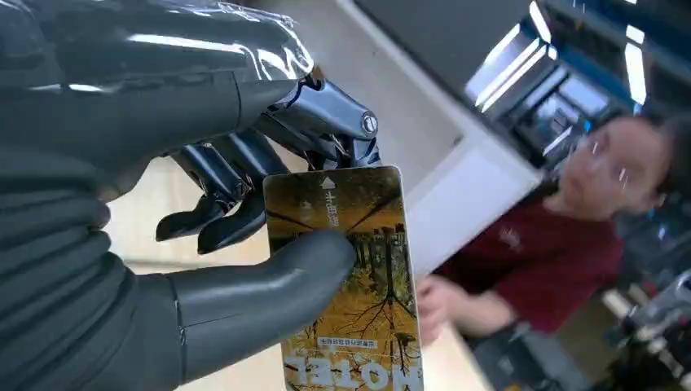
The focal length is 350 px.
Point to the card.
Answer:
(355,278)

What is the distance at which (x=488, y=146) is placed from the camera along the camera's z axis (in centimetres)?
37.6
